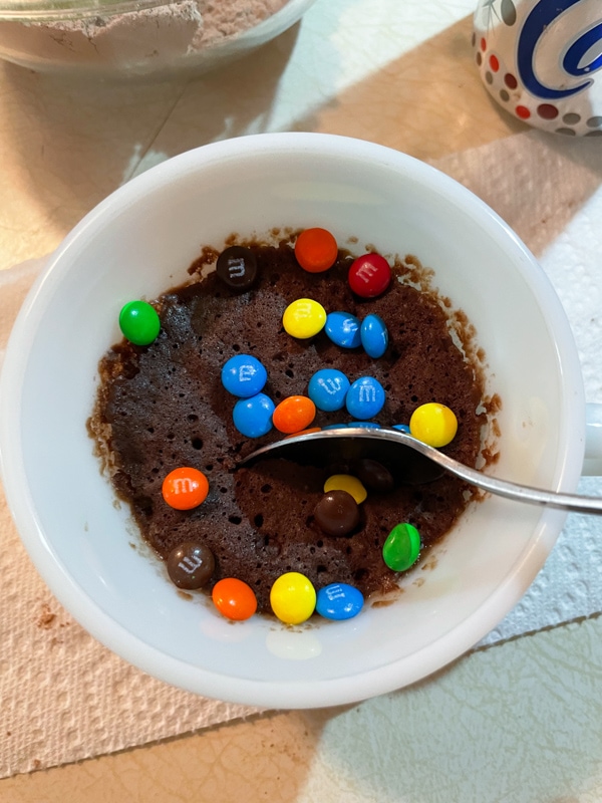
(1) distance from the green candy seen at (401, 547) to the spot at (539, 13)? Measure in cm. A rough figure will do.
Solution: 15
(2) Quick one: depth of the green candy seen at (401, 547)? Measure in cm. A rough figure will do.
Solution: 24
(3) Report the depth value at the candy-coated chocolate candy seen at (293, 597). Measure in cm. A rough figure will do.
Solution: 25
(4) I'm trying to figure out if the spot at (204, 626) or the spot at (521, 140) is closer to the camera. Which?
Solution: spot at (204, 626)
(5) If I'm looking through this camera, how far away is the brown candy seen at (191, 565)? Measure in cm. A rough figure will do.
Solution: 25
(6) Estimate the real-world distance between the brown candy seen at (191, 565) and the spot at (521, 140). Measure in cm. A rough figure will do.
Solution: 17
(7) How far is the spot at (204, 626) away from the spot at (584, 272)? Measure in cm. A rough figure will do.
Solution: 16
